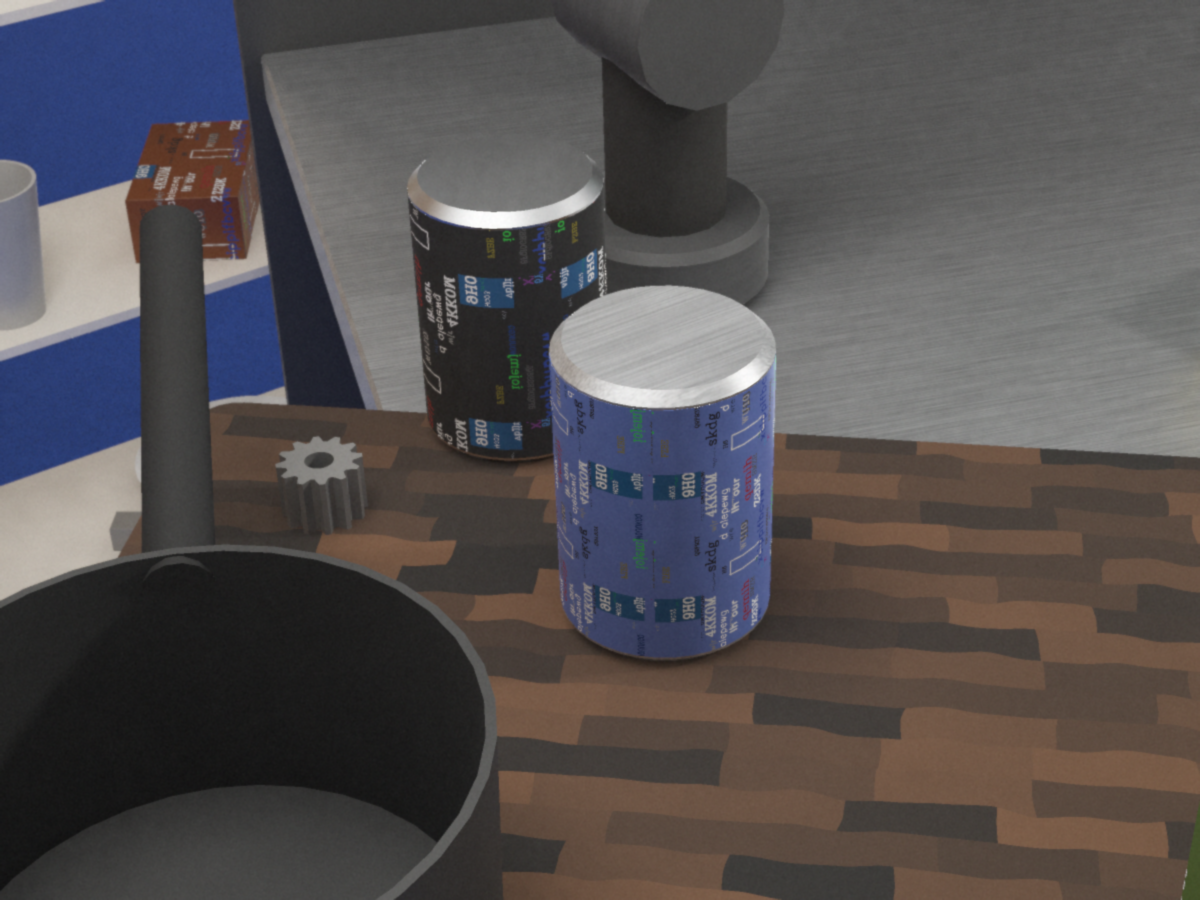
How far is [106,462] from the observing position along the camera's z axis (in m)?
1.907

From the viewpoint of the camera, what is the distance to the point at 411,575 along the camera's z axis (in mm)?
739

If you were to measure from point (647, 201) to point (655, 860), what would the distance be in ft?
1.119

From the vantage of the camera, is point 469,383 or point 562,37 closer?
point 469,383

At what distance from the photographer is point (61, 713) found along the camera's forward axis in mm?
605

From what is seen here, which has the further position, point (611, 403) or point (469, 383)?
point (469, 383)

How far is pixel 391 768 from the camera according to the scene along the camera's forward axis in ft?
2.037

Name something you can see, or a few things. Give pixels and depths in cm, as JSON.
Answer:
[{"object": "can", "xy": [501, 283], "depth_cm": 74.7}]

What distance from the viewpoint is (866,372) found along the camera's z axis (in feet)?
2.778

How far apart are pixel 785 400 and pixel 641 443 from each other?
7.90 inches

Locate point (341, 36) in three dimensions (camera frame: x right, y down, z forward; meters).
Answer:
(-0.146, -0.234, 1.148)

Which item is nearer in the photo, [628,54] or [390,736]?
[390,736]

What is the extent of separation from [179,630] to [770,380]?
202mm

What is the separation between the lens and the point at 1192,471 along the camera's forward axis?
0.780m

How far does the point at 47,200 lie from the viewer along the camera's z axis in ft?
7.810

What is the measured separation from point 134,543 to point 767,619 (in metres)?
0.239

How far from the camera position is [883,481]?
0.780m

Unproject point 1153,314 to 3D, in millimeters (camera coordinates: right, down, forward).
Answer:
(240, -59, 880)
